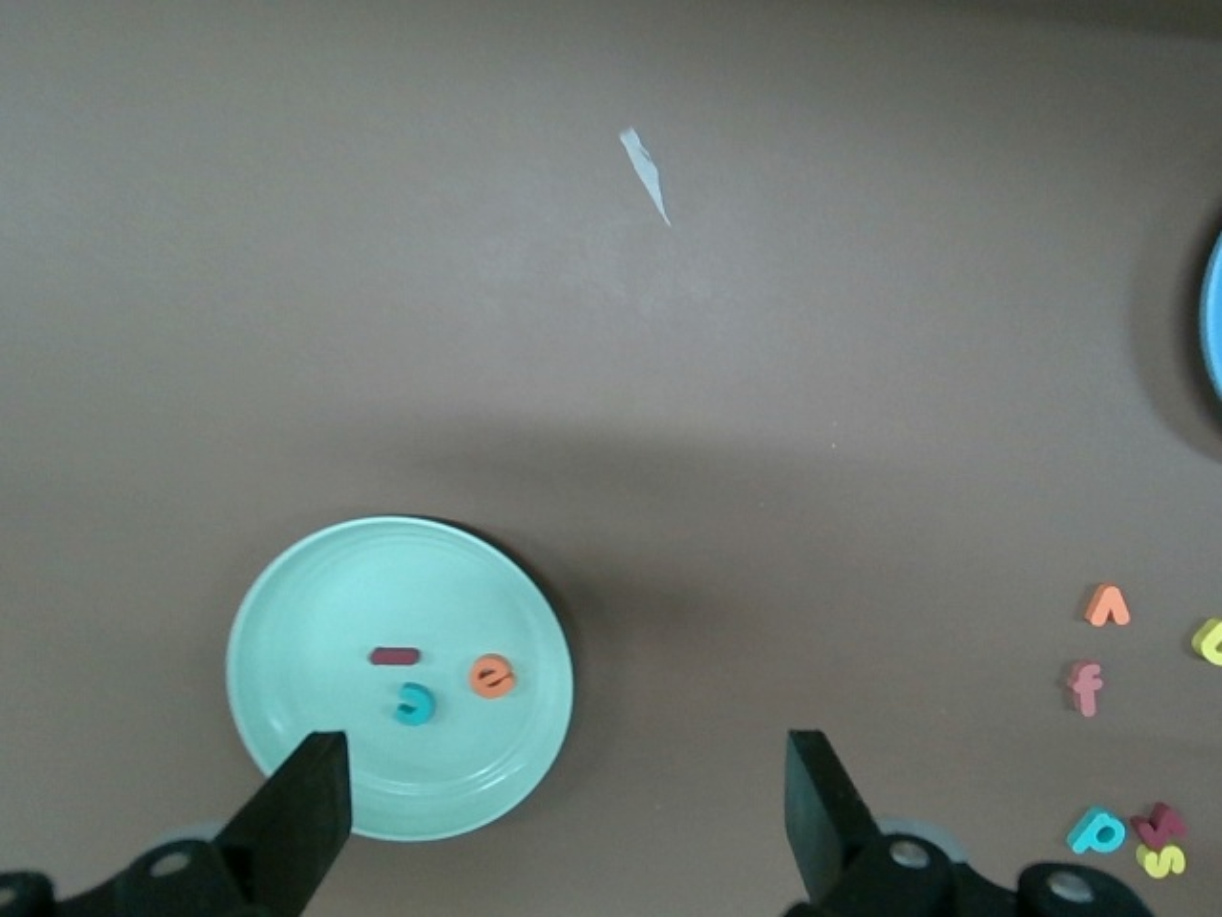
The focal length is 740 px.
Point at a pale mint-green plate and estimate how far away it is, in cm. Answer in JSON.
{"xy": [388, 581], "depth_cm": 43.1}
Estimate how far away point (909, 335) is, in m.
0.413
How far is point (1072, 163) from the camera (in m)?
0.397
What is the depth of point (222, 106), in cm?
39.6
